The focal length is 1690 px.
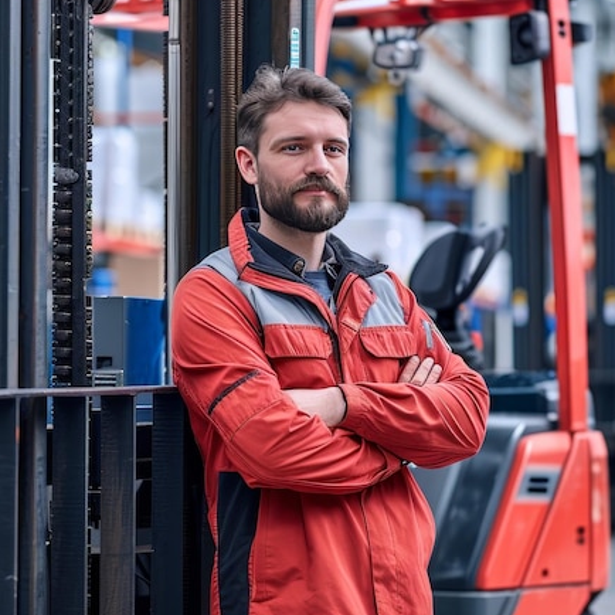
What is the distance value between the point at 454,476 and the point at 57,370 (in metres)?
1.89

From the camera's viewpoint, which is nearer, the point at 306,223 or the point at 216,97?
the point at 306,223

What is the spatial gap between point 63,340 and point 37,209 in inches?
12.7

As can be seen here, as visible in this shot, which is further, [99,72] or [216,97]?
[99,72]

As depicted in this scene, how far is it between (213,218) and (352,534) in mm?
853

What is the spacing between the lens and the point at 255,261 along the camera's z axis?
2812mm

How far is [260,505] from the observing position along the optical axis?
275 centimetres

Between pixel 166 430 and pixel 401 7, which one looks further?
pixel 401 7

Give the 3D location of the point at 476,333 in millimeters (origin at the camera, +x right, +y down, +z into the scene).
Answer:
(511, 79, 5080)

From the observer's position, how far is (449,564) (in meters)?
4.58

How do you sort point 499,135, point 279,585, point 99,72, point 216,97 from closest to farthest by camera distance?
point 279,585, point 216,97, point 99,72, point 499,135

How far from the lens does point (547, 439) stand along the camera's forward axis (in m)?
4.75

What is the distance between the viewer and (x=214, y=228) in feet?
10.9

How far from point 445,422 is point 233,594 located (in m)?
0.45

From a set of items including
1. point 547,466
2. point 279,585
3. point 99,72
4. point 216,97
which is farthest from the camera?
point 99,72

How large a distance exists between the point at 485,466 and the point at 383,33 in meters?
1.36

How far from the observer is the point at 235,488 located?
9.10 feet

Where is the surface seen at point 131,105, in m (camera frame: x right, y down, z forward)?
(-1.09, -1.24, 10.42)

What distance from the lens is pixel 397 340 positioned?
2.90 meters

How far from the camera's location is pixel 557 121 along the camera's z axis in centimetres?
487

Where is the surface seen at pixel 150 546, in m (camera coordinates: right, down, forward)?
(-0.29, 0.44, 3.10)

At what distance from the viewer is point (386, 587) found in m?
2.73

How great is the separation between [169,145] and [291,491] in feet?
3.05
